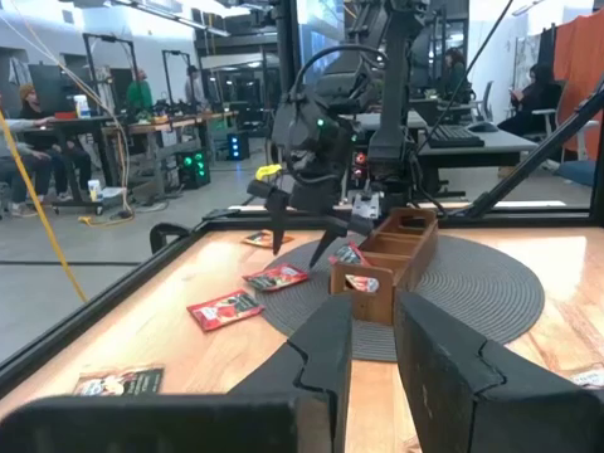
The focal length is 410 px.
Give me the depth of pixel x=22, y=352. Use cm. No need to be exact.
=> Around 43 centimetres.
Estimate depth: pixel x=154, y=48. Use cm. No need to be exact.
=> Around 499 centimetres.
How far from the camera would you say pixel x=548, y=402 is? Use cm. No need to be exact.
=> Around 4 centimetres.
